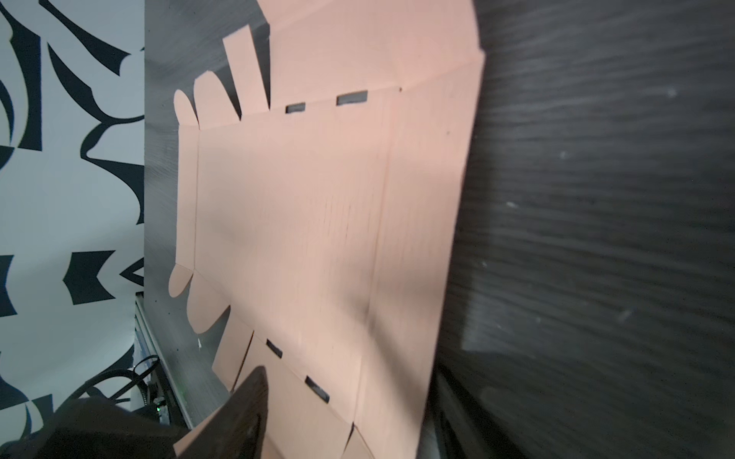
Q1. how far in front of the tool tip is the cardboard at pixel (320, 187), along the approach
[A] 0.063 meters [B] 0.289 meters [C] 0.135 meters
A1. [A] 0.063 meters

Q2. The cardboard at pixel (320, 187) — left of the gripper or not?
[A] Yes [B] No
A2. [A] Yes

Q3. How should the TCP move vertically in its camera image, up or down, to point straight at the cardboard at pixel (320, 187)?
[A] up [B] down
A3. [A] up

